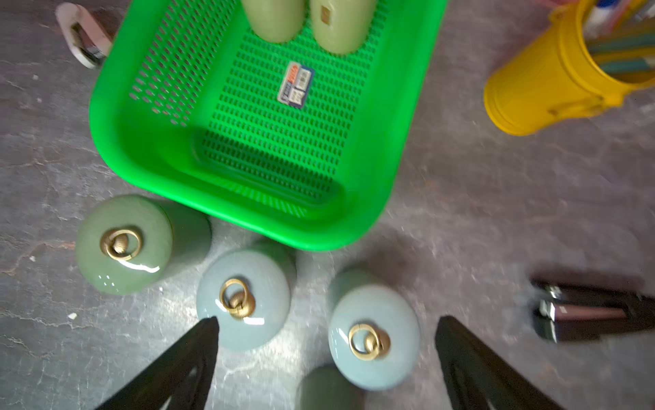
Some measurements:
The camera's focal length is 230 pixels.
Going by the picture alone, is the pale green tea canister near (142, 238) up or down from the basket near (194, 130)? One word.
Answer: down
which way should the pale green tea canister near (142, 238) move sideways to be horizontally centered in the image? one word please.
Answer: right
Can you tell me which way the gripper should slide sideways to line up with the basket near (194, 130)?
Answer: left
